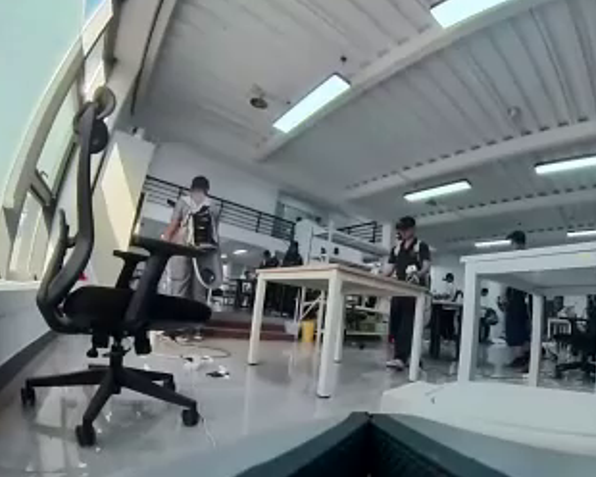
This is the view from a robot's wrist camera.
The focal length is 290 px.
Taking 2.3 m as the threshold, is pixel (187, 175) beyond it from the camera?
yes

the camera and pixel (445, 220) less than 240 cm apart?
no

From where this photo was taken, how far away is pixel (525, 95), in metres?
~2.278 m

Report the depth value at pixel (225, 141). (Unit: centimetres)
~434.9 cm

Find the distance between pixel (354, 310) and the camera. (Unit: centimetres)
~429.3 cm

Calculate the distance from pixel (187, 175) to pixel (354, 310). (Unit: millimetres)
~3619 mm

